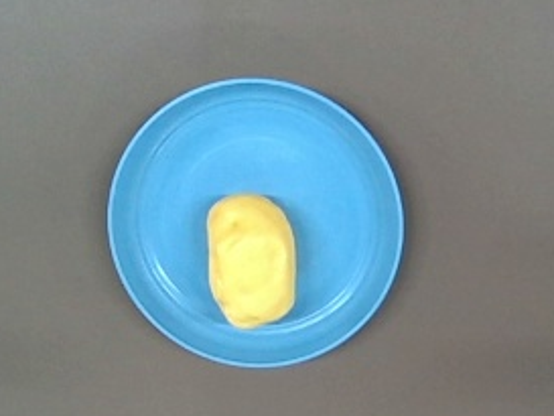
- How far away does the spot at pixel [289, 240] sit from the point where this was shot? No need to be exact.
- about 518mm
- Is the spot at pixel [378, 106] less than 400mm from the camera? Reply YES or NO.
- NO
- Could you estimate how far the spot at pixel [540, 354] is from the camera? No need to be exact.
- about 551mm
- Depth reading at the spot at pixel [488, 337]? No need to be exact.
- about 553mm
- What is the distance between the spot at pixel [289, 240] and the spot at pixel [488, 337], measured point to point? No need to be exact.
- about 165mm
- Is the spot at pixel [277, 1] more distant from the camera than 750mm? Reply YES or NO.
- NO
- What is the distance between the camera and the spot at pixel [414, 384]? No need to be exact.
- about 565mm
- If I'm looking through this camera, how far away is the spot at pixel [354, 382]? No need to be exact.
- about 570mm
